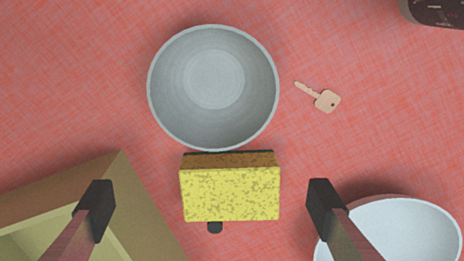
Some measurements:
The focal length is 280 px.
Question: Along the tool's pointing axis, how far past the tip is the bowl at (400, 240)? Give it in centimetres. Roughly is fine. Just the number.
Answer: 15

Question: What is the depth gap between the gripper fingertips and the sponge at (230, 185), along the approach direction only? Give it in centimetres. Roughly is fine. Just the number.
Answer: 12

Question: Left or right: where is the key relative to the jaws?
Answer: right

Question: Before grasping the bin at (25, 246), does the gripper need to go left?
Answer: yes

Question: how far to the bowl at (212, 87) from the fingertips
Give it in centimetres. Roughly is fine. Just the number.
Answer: 16

